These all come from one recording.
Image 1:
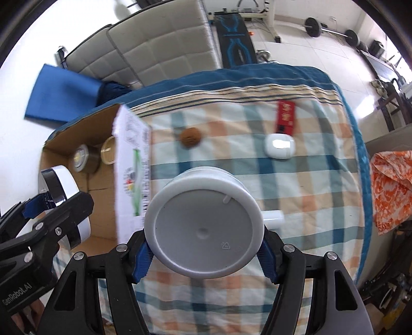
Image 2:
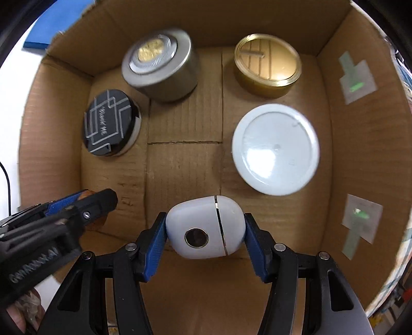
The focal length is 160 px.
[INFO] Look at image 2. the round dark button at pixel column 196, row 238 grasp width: 1.5 centimetres
